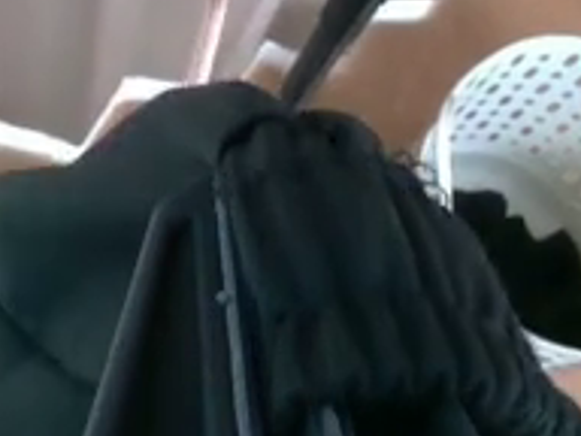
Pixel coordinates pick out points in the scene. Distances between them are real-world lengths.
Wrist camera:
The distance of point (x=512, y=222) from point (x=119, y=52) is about 0.6 m.
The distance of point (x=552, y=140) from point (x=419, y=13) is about 0.3 m.
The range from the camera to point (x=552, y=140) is 1.4 m.
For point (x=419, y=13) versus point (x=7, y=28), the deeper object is point (x=419, y=13).
